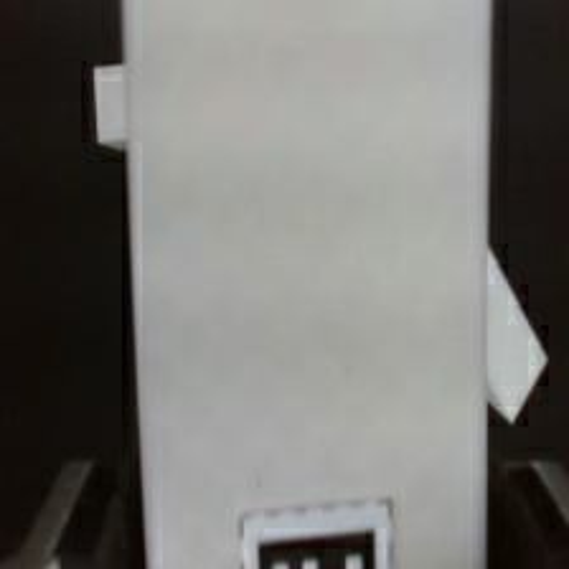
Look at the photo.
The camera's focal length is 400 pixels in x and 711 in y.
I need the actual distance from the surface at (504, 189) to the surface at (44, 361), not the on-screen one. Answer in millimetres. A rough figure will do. 269 millimetres
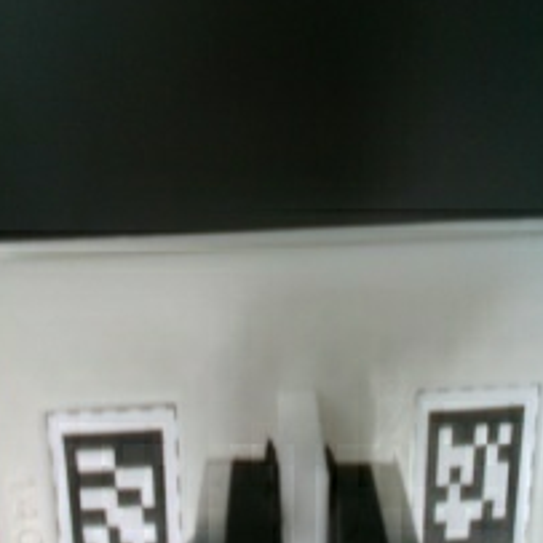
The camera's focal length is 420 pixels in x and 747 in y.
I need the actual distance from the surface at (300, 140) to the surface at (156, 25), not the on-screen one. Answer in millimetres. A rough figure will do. 56 millimetres
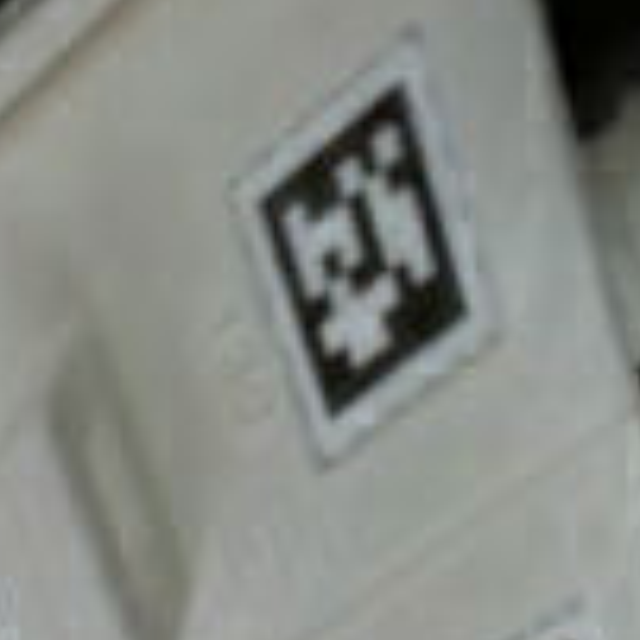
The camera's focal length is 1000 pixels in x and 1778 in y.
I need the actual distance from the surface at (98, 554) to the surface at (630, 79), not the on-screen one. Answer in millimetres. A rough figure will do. 106 millimetres
